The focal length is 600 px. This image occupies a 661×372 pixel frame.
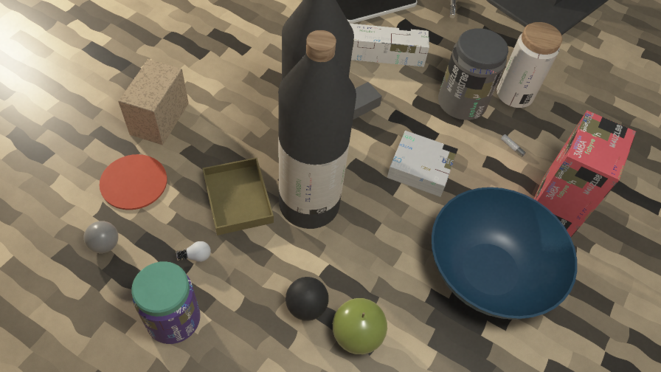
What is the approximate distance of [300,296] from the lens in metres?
0.727

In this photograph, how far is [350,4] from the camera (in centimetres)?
109.6

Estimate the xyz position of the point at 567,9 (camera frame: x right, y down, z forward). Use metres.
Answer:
(0.450, -0.335, 1.129)

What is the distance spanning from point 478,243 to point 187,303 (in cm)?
40.9

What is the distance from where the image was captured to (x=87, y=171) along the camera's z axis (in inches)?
34.12

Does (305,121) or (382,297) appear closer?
(305,121)

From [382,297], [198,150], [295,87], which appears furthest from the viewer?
[198,150]

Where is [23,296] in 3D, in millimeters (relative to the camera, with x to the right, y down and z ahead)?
(-390, 140, 757)

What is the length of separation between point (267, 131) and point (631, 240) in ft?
1.854

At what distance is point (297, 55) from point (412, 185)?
0.947ft

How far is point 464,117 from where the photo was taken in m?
0.959

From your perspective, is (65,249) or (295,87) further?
(65,249)

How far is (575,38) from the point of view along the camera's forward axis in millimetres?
1100

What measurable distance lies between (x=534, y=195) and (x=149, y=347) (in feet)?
1.920

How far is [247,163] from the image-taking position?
2.885ft

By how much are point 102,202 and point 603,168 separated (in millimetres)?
667

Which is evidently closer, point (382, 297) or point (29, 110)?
point (382, 297)

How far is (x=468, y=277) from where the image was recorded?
0.810m

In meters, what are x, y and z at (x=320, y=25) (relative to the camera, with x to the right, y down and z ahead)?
(-0.011, -0.183, 0.680)

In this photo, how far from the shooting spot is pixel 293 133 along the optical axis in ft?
2.210

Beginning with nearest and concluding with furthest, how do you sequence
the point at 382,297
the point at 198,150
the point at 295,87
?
the point at 295,87 < the point at 382,297 < the point at 198,150

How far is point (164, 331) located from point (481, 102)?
1.888 ft

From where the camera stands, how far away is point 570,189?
778 millimetres
